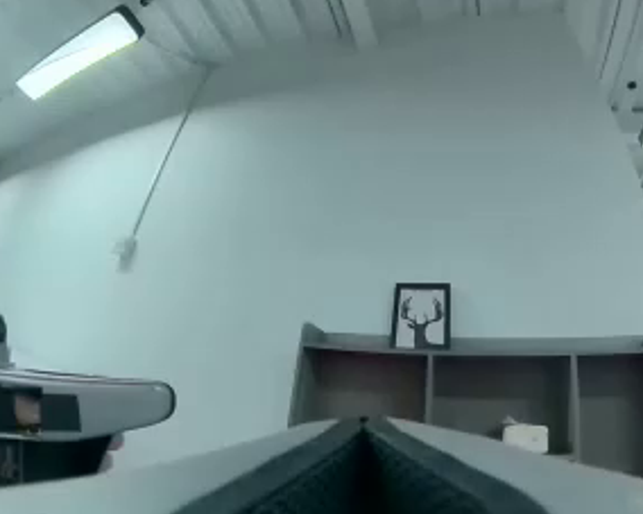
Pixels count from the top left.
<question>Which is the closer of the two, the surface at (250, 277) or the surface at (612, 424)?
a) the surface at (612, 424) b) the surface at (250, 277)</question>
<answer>a</answer>
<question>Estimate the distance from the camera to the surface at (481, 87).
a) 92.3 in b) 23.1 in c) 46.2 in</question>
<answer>c</answer>
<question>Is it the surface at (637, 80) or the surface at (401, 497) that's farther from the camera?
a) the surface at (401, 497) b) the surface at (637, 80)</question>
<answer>b</answer>
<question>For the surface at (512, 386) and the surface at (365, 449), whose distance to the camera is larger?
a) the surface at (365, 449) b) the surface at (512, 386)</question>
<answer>b</answer>
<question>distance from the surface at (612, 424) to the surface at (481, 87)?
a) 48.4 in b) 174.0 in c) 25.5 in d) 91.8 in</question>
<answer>a</answer>
